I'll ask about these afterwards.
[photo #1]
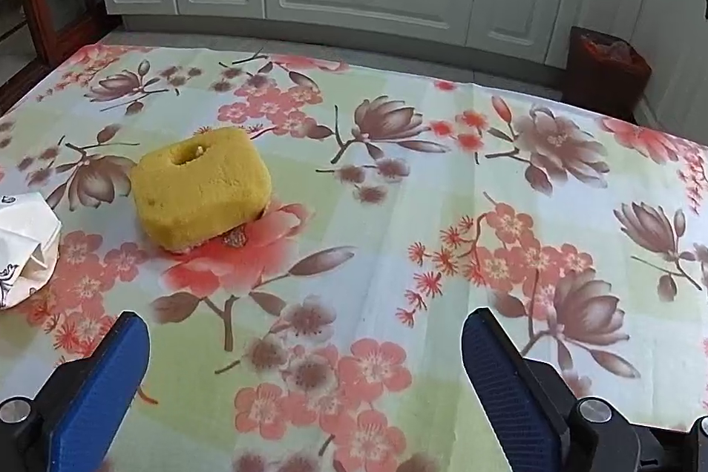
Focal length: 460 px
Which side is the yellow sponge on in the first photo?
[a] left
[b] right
[a] left
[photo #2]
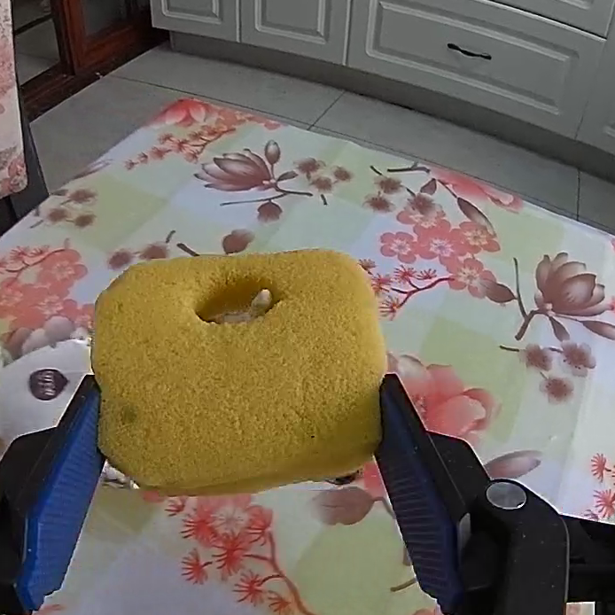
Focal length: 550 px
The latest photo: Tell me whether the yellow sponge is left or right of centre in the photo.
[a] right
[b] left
[b] left
